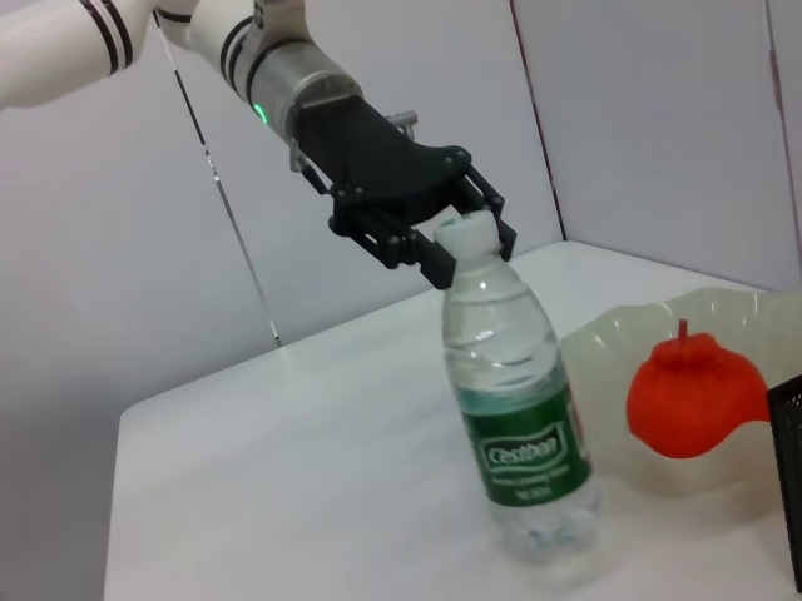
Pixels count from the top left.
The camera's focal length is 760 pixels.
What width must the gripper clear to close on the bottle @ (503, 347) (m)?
0.059 m

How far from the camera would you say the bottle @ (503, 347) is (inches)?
15.6 in

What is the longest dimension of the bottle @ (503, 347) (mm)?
203 mm

